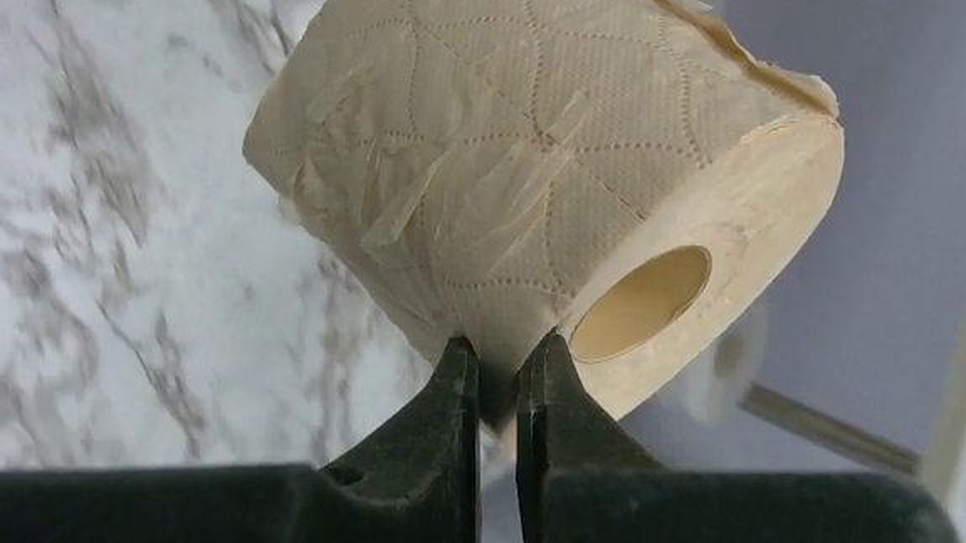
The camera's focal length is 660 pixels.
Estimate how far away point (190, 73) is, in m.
0.352
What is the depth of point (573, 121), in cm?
12.0
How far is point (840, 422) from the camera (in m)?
0.621
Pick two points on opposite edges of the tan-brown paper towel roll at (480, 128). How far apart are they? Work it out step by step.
Real size ≈ 13.2 cm
Edge pixels: (313, 21), (749, 300)
Size in the image = sqrt((749 - 313)^2 + (300 - 21)^2) = 518 px
